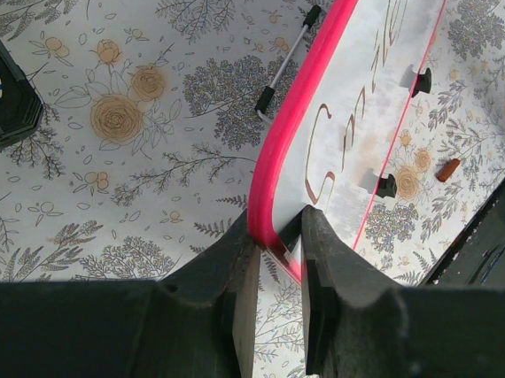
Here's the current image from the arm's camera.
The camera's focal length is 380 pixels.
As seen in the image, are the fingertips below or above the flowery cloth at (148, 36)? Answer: below
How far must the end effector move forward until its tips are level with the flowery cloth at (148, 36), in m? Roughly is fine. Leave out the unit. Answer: 0.22
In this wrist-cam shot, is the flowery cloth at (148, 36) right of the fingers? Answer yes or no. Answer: no
